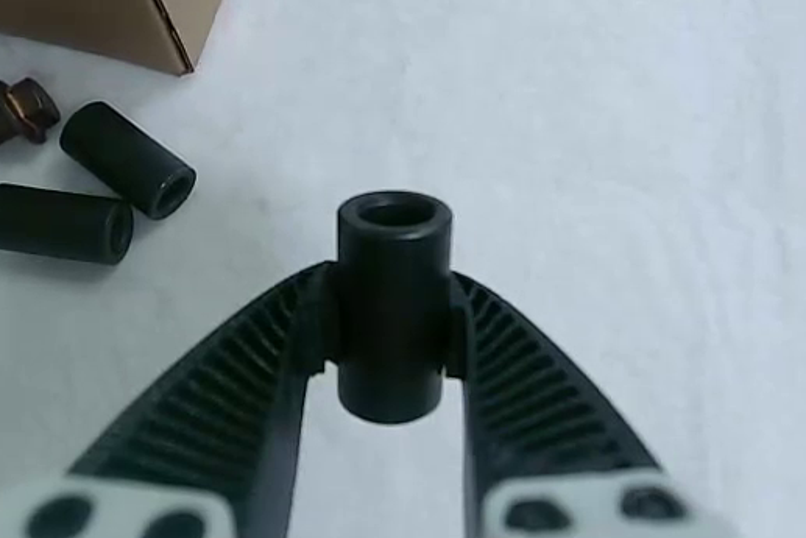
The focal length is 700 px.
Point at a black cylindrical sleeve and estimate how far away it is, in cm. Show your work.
Location: (392, 281)
Edge pixels: (387, 422), (395, 193)
Apparent size = √((395 − 387)² + (422 − 193)²) = 229 px
True size ≈ 4.2 cm
Depth = focal length × true size ÷ apparent size = 700 × 4.2 ÷ 229 = 12.8 cm
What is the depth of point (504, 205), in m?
0.21
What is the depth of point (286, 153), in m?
0.21
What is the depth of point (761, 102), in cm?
22.3
